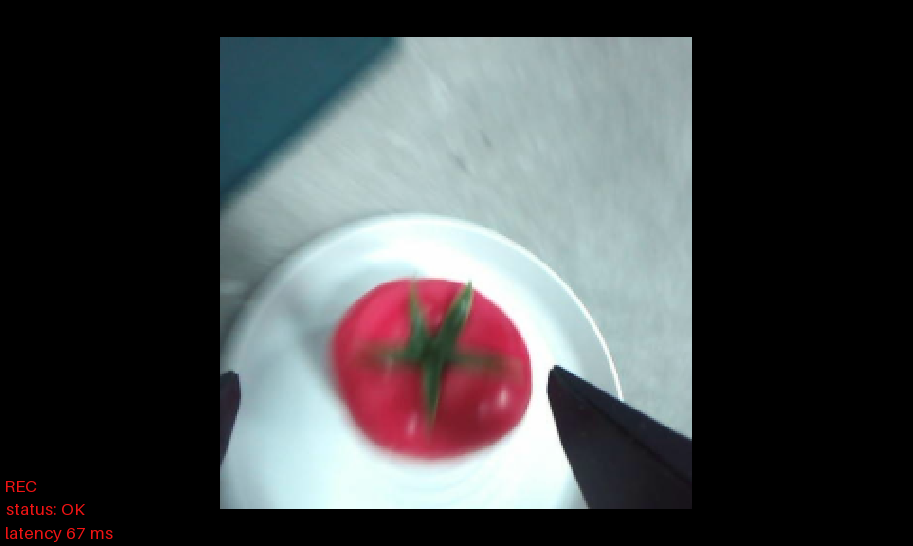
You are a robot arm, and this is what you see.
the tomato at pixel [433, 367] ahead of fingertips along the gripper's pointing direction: 0.036m
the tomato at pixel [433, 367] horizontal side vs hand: Right
